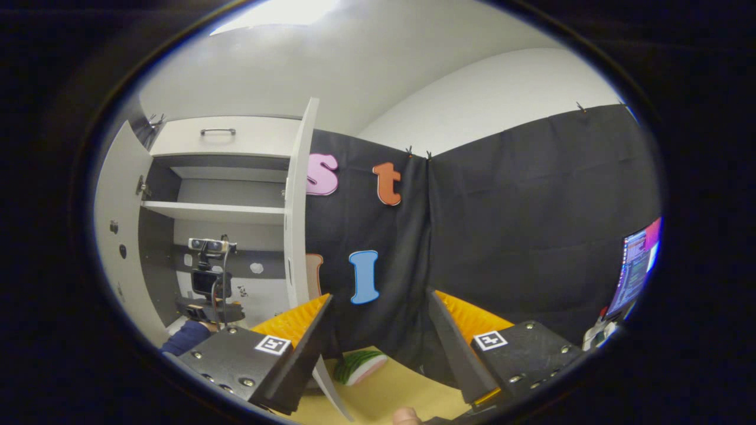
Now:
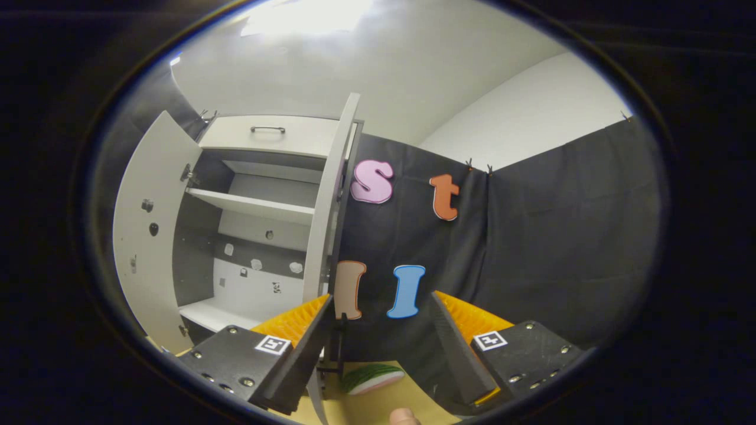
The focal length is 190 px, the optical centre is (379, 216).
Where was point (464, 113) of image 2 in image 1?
[404, 102]
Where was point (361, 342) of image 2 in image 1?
[334, 332]
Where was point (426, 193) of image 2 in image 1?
[370, 181]
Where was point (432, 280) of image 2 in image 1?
[385, 263]
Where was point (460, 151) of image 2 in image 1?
[398, 139]
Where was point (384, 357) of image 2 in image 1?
[361, 343]
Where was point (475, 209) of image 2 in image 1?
[417, 193]
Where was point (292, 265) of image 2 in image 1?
[252, 267]
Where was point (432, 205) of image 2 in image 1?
[377, 192]
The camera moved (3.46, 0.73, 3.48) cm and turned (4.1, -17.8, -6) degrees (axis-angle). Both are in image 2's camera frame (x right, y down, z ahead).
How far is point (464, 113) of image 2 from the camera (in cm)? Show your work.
In image 1: (404, 102)
Lens distortion: too large to triangulate
Depth by eye ≈ 140.2 cm
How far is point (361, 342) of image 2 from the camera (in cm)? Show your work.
In image 1: (334, 332)
Lens distortion: too large to triangulate
Depth by eye ≈ 76.2 cm
